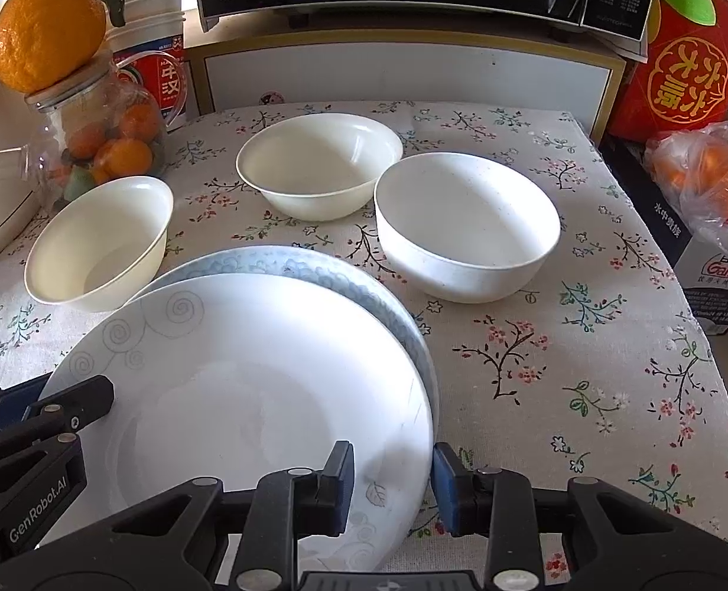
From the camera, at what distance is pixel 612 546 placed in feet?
0.176

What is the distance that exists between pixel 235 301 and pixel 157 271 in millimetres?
119

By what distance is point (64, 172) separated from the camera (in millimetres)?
294

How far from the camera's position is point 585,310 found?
0.255m

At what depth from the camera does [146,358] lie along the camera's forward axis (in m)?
0.183

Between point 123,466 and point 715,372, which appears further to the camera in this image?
point 715,372

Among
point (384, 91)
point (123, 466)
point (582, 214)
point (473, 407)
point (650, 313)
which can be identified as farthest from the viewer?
point (384, 91)

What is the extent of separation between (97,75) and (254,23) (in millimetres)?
235

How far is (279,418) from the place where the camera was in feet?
0.588

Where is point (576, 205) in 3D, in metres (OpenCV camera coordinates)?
(0.172, -0.078, 0.327)

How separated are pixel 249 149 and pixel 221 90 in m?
0.211

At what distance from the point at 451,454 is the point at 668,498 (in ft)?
0.515

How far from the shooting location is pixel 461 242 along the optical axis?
0.954 ft

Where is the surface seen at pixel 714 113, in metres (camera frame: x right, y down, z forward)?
(0.567, -0.329, 0.508)

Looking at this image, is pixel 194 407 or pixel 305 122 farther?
pixel 305 122

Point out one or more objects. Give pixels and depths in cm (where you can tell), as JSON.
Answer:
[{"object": "blue-rimmed plate", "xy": [291, 267]}, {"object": "top plate", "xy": [244, 397], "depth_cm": 18.5}]

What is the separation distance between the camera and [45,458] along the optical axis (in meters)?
0.098

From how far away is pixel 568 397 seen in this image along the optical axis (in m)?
0.215
